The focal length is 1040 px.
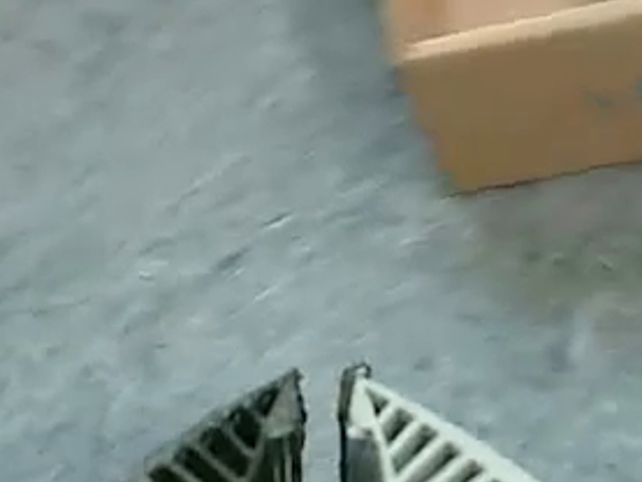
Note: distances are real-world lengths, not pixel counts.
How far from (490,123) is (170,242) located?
9.0 cm

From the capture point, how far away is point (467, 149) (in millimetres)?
222

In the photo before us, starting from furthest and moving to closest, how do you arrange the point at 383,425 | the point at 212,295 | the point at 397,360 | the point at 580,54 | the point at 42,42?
the point at 42,42, the point at 212,295, the point at 397,360, the point at 580,54, the point at 383,425

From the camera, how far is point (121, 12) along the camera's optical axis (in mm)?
306

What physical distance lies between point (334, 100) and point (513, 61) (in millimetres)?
76

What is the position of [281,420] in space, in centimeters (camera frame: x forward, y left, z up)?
(12.2, 0.5, -2.1)

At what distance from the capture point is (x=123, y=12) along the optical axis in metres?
0.306

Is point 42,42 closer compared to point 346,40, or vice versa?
point 346,40

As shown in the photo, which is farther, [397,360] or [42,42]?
[42,42]

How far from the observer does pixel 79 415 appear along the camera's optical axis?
246 millimetres

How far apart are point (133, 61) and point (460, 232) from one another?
11.5 centimetres

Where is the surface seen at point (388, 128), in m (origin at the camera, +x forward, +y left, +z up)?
(0.254, -0.016, 0.027)

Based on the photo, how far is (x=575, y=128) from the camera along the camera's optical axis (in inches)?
8.49

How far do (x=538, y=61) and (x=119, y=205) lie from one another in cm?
12.3

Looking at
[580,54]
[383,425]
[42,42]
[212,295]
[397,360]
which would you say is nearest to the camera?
[383,425]

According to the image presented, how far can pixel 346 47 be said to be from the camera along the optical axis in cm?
27.1

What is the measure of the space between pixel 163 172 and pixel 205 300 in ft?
0.136

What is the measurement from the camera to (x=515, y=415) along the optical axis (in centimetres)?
21.0

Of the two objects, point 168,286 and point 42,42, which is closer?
point 168,286

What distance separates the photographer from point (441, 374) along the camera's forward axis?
0.220 m

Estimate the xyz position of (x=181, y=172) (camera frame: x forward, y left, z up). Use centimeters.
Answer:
(27.0, 3.6, 1.8)

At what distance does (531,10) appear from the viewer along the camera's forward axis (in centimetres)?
25.3

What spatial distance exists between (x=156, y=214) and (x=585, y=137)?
110 millimetres
